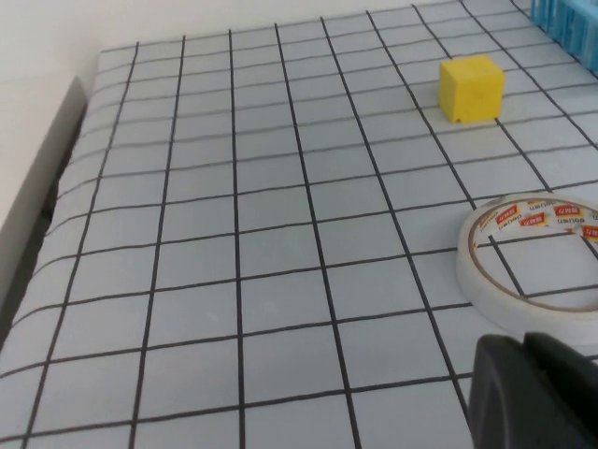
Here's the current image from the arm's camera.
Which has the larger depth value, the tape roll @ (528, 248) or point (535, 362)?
the tape roll @ (528, 248)

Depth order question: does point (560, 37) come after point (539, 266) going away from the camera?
yes

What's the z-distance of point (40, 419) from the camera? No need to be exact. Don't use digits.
twenty-seven centimetres

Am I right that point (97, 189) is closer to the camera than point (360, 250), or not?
no

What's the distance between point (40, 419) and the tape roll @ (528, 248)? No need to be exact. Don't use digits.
twenty-seven centimetres

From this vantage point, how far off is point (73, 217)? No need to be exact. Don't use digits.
forty centimetres

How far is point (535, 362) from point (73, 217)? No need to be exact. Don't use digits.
thirty-six centimetres

